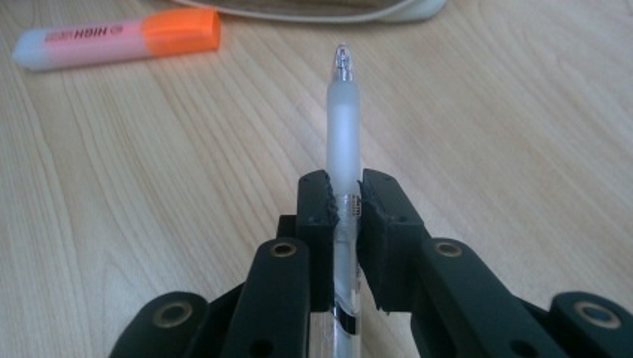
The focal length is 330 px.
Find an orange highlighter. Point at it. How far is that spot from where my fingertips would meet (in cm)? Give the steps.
Where the fingertips would meet: at (341, 197), depth ~ 11.2 cm
Orange highlighter: at (176, 32), depth ~ 17.5 cm
Forward = object depth - fingertip depth = 17.5 - 11.2 = 6.3 cm
Right of the fingertips ~ -8.4 cm
Down from the fingertips ~ -8.6 cm
Distance = sqrt(forward**2 + right**2 + down**2) = sqrt(6.3**2 + (-8.4)**2 + (-8.6)**2) = 13.6 cm
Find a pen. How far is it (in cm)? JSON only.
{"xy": [344, 99], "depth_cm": 9.7}
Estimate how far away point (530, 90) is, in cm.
15.6
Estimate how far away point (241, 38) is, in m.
0.190
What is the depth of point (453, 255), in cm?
6.5
